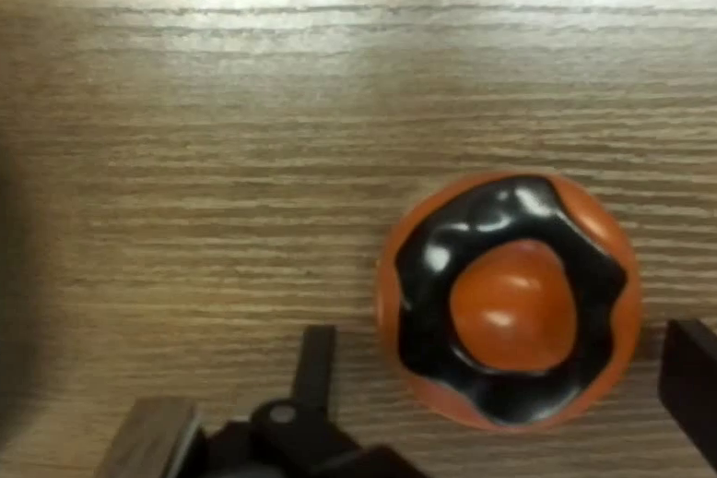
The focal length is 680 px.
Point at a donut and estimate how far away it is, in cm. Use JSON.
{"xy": [511, 303], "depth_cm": 14.8}
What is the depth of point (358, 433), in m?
0.19
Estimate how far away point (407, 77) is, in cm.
16.6
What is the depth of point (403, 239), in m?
0.15
